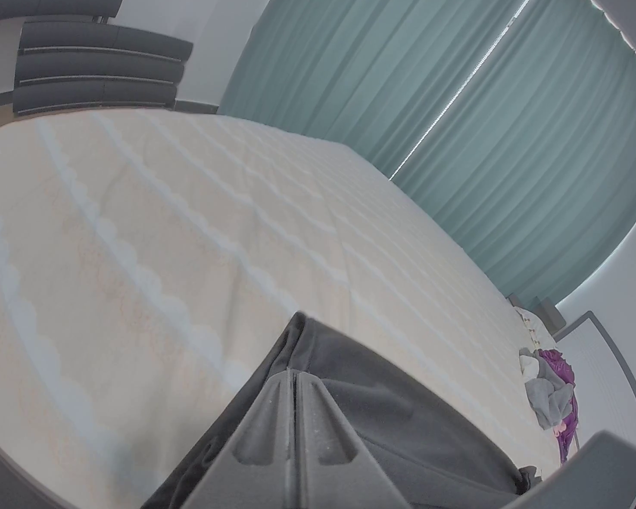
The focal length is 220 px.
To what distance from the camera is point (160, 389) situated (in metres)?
0.087

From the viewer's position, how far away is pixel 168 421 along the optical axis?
7.9 cm

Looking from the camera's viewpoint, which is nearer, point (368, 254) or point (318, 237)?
point (318, 237)

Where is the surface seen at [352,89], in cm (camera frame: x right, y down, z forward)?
(26.9, -117.7, 139.3)

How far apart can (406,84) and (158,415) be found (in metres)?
1.817

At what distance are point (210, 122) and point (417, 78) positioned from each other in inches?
59.60

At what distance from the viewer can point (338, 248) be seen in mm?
292

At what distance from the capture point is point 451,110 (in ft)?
3.817

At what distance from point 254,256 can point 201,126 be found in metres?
0.302

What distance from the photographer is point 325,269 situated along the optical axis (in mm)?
246

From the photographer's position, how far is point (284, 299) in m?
0.182

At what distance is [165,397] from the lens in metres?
0.086

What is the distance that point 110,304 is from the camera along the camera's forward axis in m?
0.096

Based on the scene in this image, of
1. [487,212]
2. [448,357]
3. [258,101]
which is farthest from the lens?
[258,101]

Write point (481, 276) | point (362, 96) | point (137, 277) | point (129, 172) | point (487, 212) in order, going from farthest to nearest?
point (362, 96) > point (487, 212) > point (481, 276) > point (129, 172) > point (137, 277)

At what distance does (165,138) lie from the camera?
0.244m

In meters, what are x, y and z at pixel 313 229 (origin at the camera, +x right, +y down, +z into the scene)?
(-0.006, -0.033, 0.292)

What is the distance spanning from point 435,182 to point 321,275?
1.437 m

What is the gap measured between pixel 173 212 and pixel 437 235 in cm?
94.1

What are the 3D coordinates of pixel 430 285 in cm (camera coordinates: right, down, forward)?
(22.2, 5.8, 41.5)

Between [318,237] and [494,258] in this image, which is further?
[494,258]

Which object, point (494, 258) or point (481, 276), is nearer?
point (481, 276)

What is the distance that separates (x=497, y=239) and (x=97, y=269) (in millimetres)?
1784
